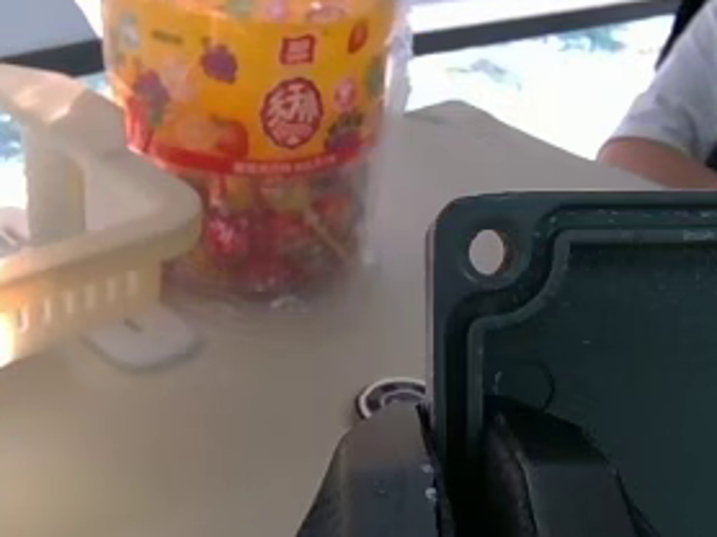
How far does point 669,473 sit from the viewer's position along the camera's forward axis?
104 mm

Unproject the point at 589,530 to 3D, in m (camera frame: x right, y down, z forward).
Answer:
(0.016, 0.018, 0.070)

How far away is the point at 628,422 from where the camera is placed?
10.4 cm

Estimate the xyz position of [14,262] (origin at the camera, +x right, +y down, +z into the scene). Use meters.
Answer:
(-0.126, -0.002, 0.373)

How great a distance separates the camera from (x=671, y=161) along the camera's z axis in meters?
1.053

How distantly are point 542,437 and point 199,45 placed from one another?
0.391 metres

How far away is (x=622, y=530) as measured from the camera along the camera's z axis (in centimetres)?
7.0

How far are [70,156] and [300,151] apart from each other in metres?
0.104

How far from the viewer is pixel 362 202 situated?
53.7cm

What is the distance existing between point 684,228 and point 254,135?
0.387m

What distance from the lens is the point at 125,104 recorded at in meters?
0.480

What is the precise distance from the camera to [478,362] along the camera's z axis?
0.091 metres

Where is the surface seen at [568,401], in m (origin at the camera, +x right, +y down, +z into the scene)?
(0.021, 0.014, 0.103)

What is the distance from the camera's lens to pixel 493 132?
77.8 centimetres

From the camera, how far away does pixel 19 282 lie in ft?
1.214

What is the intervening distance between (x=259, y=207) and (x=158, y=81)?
7.3cm

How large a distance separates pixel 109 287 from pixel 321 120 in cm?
13.0

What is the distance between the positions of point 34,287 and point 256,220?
13.5 cm
